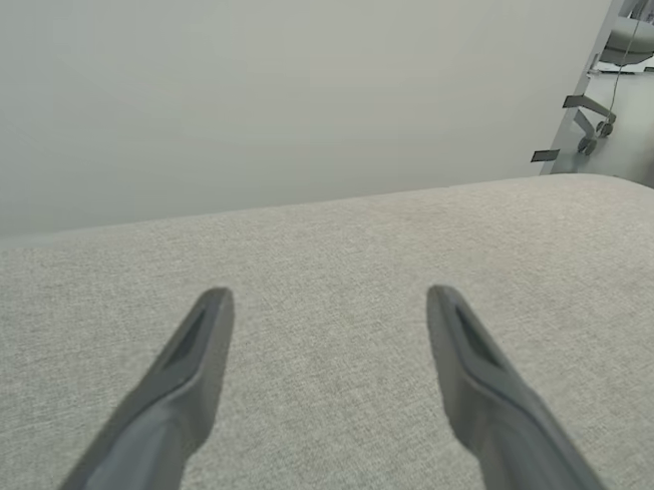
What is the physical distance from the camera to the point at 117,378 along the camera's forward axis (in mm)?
195

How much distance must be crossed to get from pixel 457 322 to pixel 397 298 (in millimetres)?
180

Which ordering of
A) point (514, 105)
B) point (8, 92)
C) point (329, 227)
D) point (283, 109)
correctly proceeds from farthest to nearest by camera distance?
point (514, 105) > point (283, 109) > point (8, 92) > point (329, 227)

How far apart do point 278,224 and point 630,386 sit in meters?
0.23

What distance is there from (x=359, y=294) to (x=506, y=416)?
197 mm

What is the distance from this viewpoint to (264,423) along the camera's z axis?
0.611ft

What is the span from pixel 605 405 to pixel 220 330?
0.21 metres

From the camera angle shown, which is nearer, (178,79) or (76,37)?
(76,37)

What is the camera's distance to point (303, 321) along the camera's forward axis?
0.24 metres

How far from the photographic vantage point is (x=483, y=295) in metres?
0.29

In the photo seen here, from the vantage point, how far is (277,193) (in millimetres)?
626

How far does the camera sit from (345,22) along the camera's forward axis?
1.801ft

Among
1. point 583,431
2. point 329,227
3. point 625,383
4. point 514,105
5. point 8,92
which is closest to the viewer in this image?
point 583,431

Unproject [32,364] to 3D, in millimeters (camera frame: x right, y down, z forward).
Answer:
(-122, 49, 195)

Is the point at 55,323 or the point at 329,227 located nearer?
the point at 55,323

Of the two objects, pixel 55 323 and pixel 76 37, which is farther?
pixel 76 37

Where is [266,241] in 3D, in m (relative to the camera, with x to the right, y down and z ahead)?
(-0.039, -0.002, 0.311)

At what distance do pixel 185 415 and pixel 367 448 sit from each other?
12.6 centimetres

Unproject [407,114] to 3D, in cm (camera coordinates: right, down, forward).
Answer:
(10.5, -17.2, 65.6)

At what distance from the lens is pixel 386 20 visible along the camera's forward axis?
570mm

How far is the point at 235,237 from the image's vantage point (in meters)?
0.31

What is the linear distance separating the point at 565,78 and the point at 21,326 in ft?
2.59

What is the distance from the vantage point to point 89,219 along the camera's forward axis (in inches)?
20.88
